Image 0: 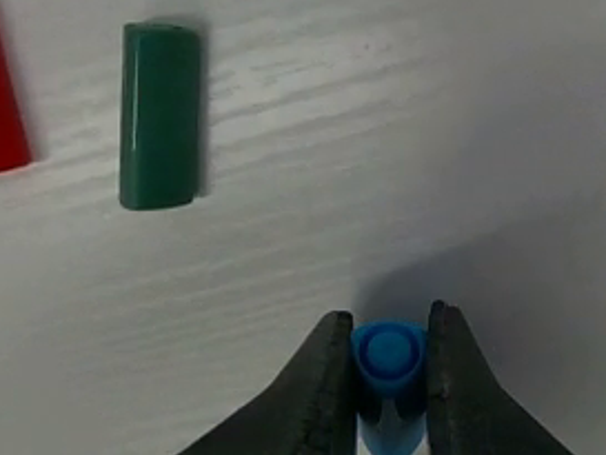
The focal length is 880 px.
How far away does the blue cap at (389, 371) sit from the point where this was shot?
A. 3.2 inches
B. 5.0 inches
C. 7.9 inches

B

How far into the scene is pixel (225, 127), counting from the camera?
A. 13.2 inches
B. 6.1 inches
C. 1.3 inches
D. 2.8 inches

B

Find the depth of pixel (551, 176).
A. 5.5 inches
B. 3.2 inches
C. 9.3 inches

A

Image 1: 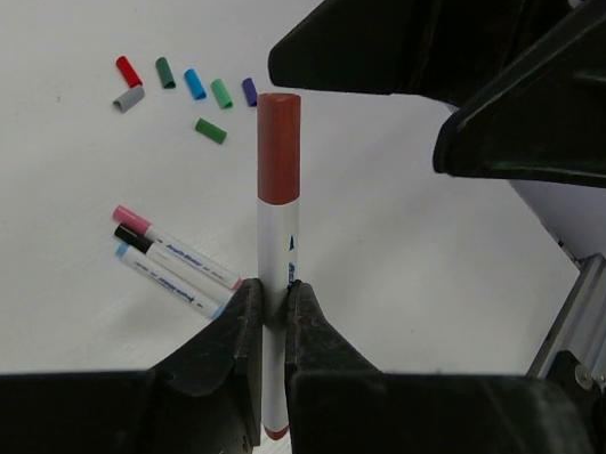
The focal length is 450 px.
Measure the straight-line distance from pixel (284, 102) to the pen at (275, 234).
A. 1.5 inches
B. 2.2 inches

A

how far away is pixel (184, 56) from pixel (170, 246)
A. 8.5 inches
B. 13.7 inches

A

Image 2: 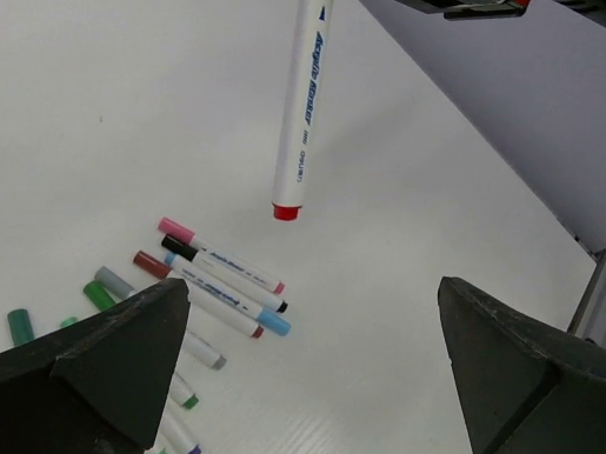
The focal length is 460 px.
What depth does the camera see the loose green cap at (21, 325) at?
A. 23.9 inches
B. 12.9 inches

B

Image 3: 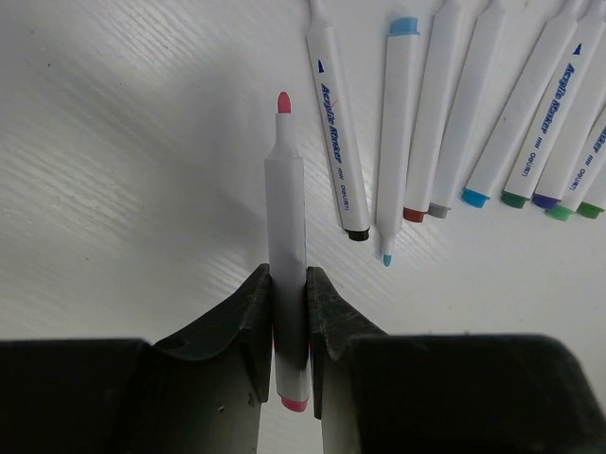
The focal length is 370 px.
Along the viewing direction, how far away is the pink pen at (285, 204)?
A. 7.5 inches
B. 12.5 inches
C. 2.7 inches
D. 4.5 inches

D

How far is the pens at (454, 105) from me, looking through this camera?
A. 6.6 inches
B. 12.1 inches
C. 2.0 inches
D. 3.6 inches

A

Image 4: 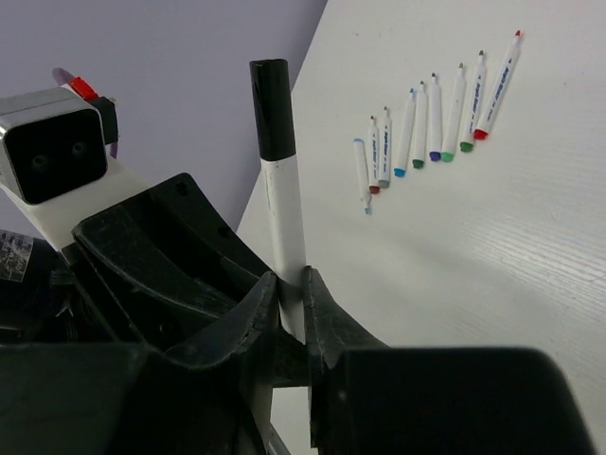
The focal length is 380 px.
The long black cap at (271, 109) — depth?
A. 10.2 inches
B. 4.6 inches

B

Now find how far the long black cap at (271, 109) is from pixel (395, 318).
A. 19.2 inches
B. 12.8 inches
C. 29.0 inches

B

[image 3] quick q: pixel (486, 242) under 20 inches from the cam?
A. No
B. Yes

B

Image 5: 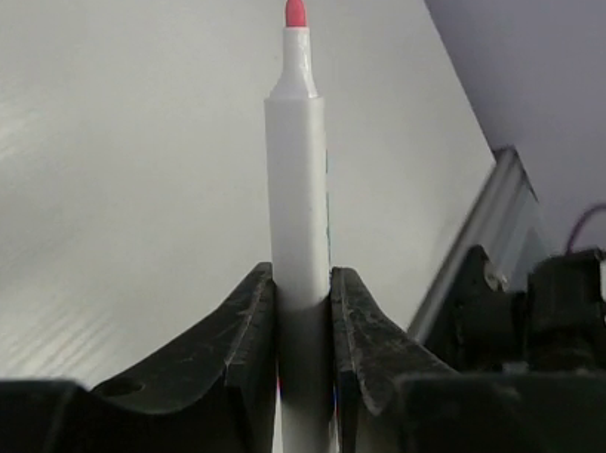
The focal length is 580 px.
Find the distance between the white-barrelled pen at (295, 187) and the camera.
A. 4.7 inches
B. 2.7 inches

A

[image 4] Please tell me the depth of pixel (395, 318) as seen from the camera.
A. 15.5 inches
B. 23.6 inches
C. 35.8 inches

A

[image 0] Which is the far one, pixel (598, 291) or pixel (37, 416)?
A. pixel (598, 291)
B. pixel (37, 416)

B

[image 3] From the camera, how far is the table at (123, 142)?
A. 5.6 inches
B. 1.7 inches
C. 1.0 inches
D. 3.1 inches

A

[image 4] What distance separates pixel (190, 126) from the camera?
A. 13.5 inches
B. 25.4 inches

B

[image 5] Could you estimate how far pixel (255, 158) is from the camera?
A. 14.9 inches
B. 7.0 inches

A

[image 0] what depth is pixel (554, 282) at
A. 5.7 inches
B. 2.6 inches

A

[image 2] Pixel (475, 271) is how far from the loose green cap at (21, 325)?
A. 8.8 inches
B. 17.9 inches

B

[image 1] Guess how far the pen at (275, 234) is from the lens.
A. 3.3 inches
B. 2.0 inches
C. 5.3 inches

C

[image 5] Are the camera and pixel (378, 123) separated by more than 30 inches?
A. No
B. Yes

A

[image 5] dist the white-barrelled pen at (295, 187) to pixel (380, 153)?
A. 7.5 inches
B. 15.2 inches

B

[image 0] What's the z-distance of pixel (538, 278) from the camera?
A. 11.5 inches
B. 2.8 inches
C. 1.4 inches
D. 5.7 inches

D

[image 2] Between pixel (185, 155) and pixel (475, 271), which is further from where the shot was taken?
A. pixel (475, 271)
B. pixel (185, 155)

A

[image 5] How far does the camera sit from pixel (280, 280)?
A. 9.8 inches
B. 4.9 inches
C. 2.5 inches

B

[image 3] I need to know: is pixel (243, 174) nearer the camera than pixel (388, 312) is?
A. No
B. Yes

B

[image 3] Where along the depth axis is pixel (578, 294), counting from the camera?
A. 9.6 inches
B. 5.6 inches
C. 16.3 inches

A

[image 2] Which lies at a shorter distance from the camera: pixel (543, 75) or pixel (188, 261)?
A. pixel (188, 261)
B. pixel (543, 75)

A

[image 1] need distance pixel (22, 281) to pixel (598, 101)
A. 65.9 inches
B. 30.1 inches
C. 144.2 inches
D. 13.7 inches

D

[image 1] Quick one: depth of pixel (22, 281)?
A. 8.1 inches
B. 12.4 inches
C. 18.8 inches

B

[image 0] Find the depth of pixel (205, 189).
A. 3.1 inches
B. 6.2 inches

B

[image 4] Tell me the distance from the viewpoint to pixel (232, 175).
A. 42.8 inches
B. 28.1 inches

B

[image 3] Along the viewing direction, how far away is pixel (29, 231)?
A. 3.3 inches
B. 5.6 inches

B

